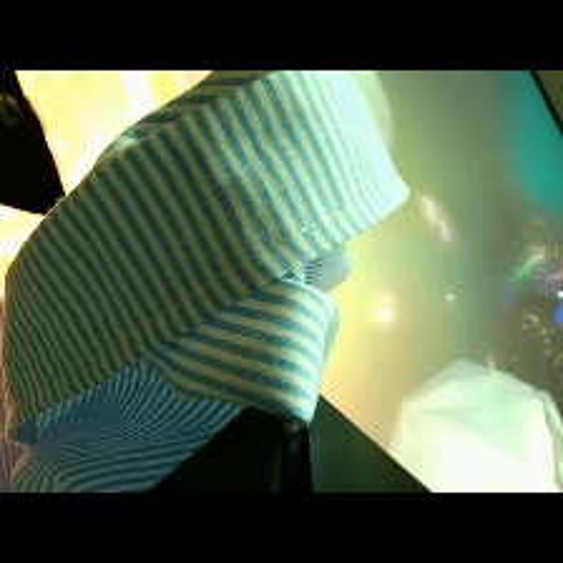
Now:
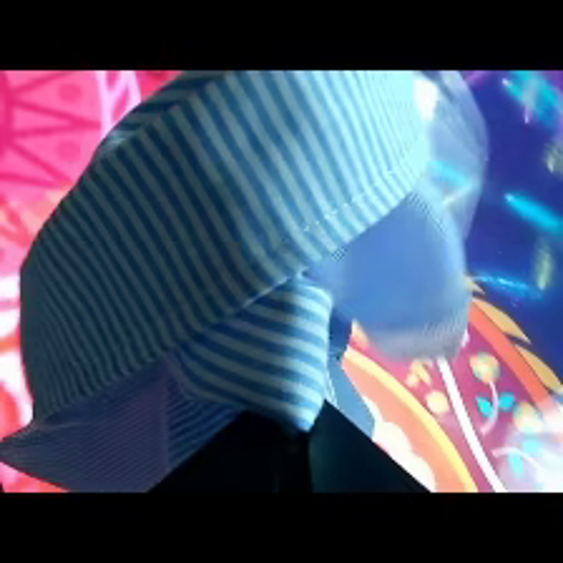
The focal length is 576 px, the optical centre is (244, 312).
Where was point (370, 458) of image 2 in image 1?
on the gripper
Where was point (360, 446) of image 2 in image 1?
on the gripper
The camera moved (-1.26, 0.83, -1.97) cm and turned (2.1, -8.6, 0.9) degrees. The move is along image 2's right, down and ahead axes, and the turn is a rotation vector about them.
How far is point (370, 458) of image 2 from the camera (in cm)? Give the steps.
Same point in image 1: it moves with the camera, so can't triangulate
Depth: about 11.7 cm
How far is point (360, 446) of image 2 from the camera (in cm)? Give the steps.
Same point in image 1: it moves with the camera, so can't triangulate
Depth: about 12.4 cm
